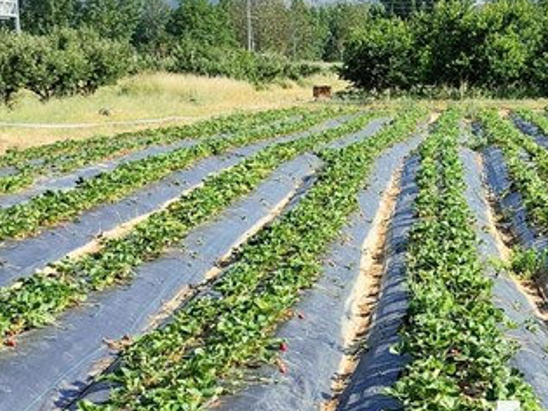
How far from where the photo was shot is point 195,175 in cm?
2428

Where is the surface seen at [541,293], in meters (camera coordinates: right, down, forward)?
(3.16, 1.03, 12.81)

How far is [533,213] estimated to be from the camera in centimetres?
1678

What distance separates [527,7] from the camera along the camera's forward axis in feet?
224

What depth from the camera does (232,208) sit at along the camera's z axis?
19139mm

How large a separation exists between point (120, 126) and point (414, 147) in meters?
12.9

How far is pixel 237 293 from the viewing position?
11.1 meters

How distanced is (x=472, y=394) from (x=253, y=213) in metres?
11.4

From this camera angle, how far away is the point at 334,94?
2665 inches

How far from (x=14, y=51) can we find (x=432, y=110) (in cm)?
1887

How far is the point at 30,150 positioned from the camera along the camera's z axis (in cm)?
2832

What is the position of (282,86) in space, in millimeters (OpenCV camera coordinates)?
(791, -8320, 79336)

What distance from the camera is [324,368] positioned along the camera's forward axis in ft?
31.9

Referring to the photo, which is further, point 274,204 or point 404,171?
point 404,171

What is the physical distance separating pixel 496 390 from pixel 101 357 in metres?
4.56

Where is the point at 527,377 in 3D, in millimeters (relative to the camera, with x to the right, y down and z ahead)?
(2035, 1373, 8677)

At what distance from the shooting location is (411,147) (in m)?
31.8

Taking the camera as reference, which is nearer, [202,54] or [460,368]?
[460,368]

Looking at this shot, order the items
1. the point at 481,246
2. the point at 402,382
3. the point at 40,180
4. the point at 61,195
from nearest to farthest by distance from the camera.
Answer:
the point at 402,382 < the point at 481,246 < the point at 61,195 < the point at 40,180

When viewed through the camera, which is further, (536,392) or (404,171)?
(404,171)

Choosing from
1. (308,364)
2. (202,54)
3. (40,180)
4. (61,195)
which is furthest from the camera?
(202,54)

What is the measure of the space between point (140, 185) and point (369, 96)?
4505cm

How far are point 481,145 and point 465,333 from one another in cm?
2227
